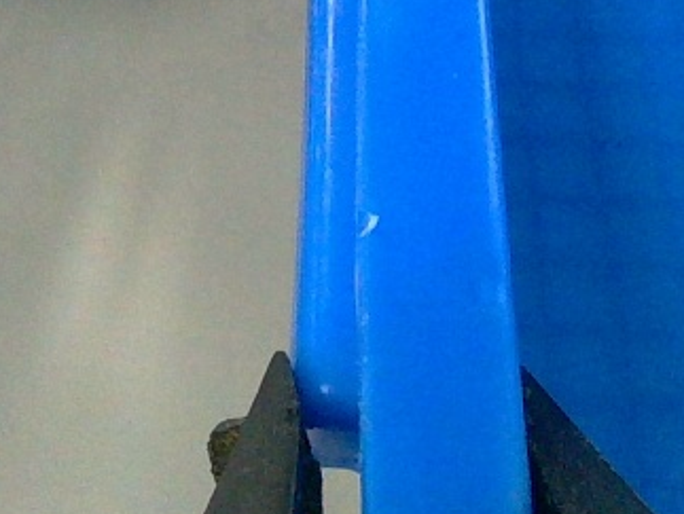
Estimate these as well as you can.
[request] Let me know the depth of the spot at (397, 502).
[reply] 74 mm
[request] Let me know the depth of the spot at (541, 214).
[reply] 263 mm
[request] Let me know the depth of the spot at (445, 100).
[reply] 90 mm
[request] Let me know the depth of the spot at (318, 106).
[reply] 104 mm
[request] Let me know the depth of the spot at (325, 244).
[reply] 94 mm
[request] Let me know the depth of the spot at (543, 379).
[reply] 244 mm
